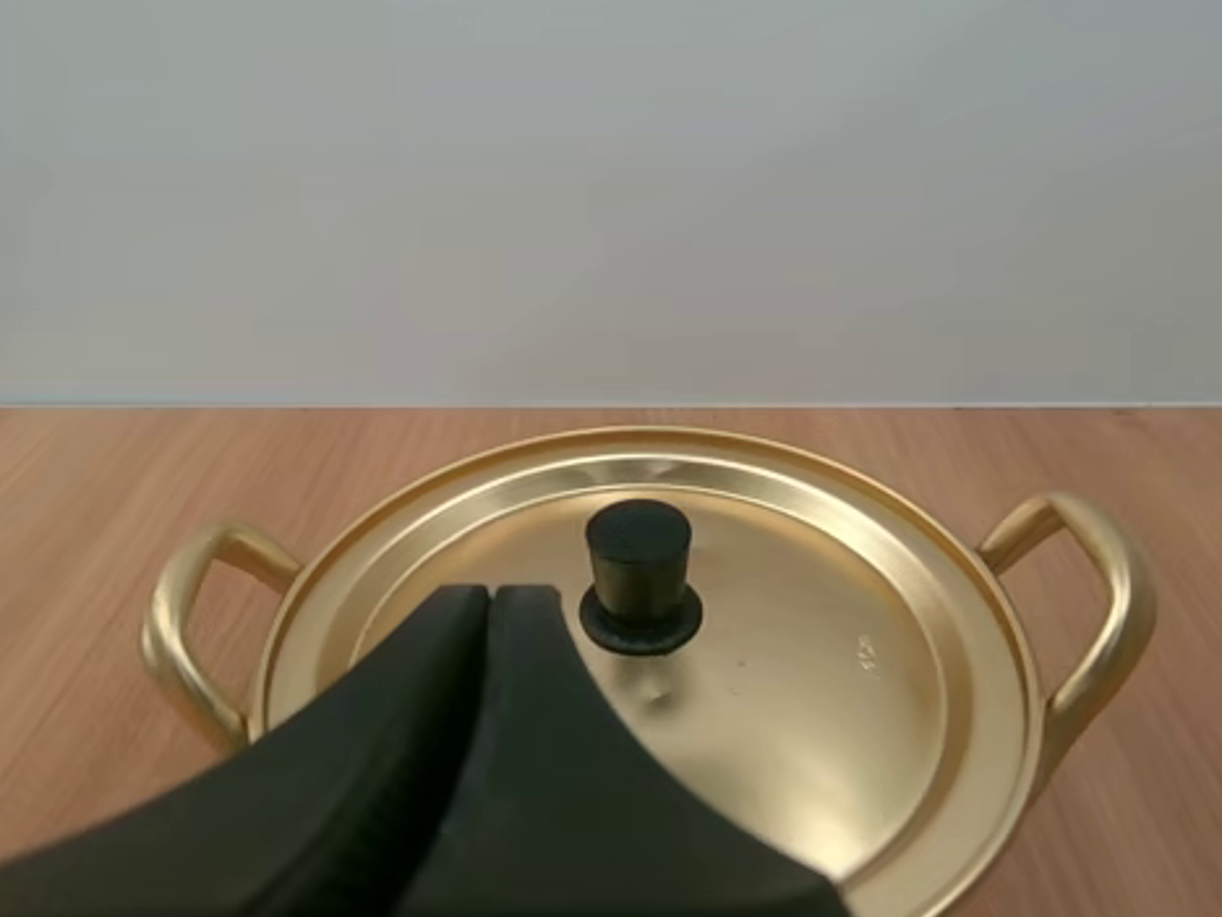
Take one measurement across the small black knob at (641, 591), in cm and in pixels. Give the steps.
Real span ~ 3.3 cm
Edge pixels: (641, 500), (641, 654)
Span in the image = 654 - 500 = 154 px
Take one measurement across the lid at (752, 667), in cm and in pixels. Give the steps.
Real span ~ 16.7 cm
Edge pixels: (359, 524), (1033, 770)
Span in the image = sqrt((1033 - 359)**2 + (770 - 524)**2) = 717 px
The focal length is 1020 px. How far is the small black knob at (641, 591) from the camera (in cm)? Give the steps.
Depth = focal length * real span / span in the image = 1020 * 3.3 / 154 = 21.9 cm
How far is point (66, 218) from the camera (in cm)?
41.5
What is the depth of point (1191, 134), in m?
0.379
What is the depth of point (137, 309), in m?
0.436
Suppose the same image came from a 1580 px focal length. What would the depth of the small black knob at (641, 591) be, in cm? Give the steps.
Depth = focal length * real span / span in the image = 1580 * 3.3 / 154 = 33.9 cm
